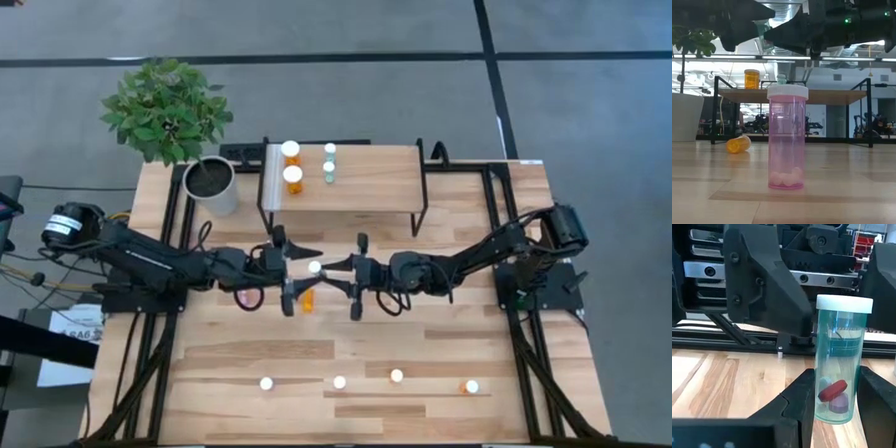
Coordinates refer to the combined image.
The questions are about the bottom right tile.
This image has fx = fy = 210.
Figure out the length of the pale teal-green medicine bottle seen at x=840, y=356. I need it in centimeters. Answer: 6.7 centimeters
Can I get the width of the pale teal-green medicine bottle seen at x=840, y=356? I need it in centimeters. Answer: 2.3 centimeters
